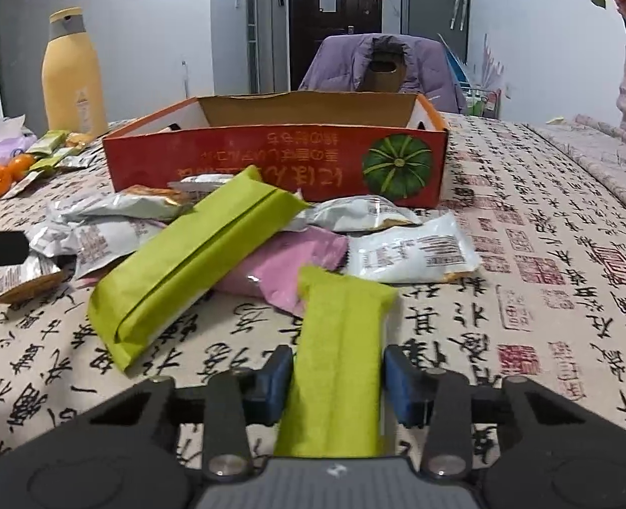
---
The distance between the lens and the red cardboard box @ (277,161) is 31.0 centimeters.
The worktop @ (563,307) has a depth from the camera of 19.3 centimeters.
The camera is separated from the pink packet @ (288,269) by 21.3 centimeters.
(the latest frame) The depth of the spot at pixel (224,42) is 273.1 centimeters.
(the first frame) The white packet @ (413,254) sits 22.2 centimeters from the camera.
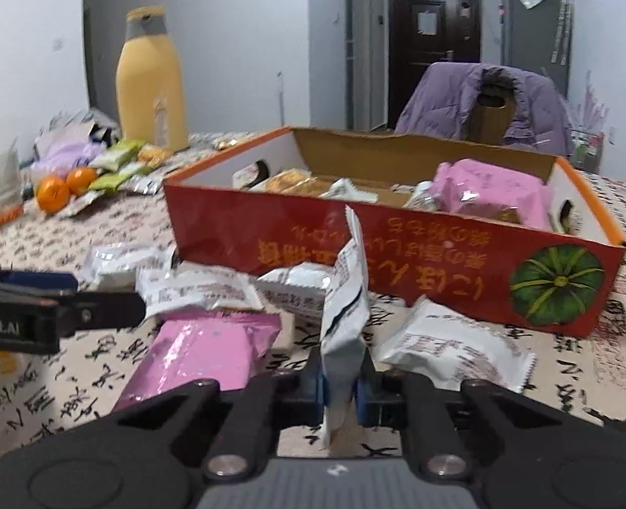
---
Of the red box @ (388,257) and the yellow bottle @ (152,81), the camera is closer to the red box.
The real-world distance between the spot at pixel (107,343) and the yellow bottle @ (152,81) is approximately 57.4 centimeters.
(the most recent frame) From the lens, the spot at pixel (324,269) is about 21.6 centimeters away.
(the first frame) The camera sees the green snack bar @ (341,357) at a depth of 12.8 centimeters.
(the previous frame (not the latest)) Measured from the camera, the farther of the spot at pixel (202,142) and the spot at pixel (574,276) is the spot at pixel (202,142).
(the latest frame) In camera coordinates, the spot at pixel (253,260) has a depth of 27.2 centimeters.
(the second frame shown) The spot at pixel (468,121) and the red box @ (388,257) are 105.7 centimeters apart.
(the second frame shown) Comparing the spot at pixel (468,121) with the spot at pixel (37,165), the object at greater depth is the spot at pixel (468,121).
